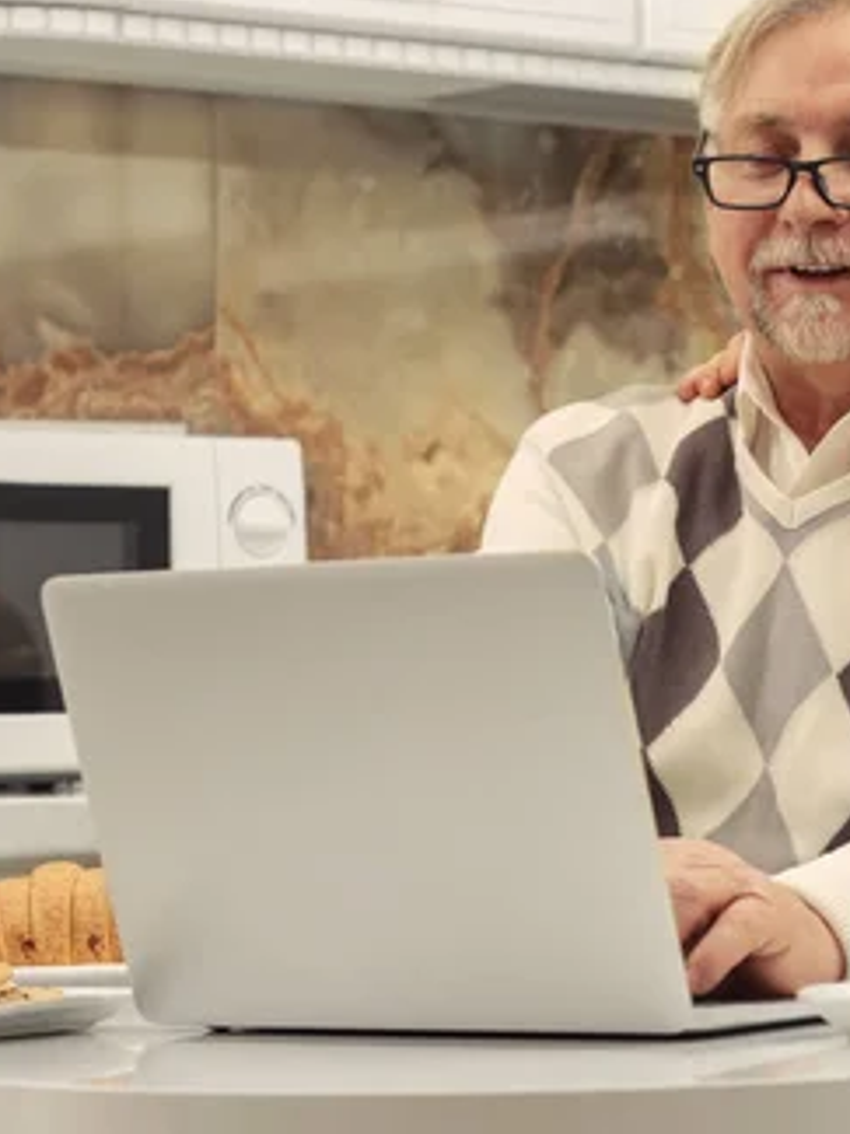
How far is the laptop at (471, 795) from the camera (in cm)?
127.7
